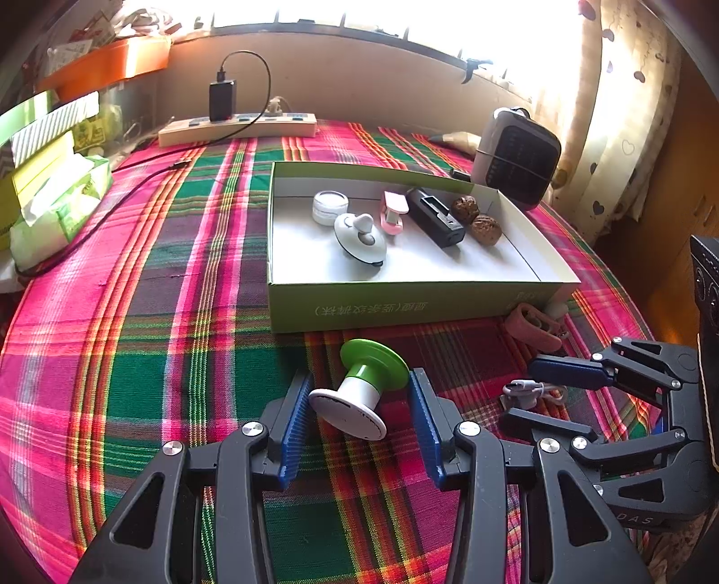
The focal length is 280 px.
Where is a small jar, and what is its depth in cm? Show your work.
Location: (330, 203)
Edge pixels: (312, 206), (346, 211)
Span in the image = √((346 − 312)² + (211 − 206)²) = 34 px
Physical span ≈ 2.6 cm
Distance = focal length × physical span / span in the image = 280 × 2.6 / 34 = 21.4 cm
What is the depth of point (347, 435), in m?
0.115
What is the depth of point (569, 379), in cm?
13.1
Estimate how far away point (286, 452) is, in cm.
7.2
